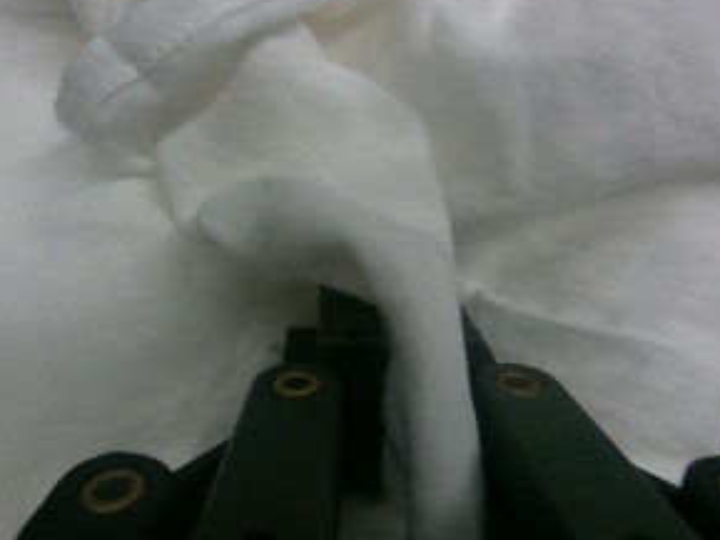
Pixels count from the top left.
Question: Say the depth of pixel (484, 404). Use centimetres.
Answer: 7.5 cm.

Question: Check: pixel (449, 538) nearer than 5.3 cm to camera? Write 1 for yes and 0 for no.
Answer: 0

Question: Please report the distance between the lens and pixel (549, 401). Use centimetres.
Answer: It's 7.3 cm away.

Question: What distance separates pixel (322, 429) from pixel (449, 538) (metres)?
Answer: Close to 0.022 m.

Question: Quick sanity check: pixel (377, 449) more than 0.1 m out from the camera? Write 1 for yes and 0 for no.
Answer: 0

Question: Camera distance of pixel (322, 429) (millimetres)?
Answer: Around 65 mm.

